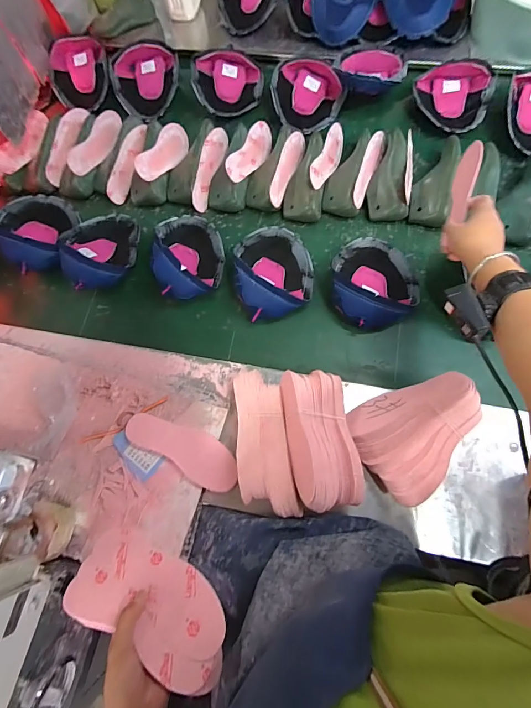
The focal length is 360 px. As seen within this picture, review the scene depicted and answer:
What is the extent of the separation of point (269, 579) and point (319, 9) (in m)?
1.149

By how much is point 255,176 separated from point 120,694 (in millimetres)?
853

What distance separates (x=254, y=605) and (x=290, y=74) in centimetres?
101.1

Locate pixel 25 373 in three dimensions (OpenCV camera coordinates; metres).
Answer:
(-0.424, 0.035, 0.634)

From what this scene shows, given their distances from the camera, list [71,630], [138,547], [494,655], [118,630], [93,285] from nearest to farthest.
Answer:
1. [494,655]
2. [118,630]
3. [138,547]
4. [71,630]
5. [93,285]

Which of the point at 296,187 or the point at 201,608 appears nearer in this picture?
the point at 201,608

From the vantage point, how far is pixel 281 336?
2.241 feet

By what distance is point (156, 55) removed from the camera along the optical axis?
851mm

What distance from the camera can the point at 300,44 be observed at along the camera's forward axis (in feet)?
2.863

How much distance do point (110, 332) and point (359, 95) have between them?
0.786 m

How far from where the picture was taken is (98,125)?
813mm

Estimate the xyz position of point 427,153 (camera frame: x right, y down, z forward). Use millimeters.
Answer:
(355, -440, 788)

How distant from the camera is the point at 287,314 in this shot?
27.00 inches

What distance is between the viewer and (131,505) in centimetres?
56.7

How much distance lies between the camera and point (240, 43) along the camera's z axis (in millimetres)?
898

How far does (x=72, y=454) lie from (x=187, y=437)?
0.626 feet

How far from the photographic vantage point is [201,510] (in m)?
0.572

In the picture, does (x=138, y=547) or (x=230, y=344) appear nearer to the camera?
(x=138, y=547)

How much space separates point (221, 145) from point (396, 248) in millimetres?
448

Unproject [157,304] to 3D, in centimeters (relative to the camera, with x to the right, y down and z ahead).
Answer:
(-21.4, -9.8, 71.4)

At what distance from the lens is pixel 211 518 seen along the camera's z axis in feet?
1.813

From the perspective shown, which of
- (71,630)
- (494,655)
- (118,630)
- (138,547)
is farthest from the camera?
(71,630)
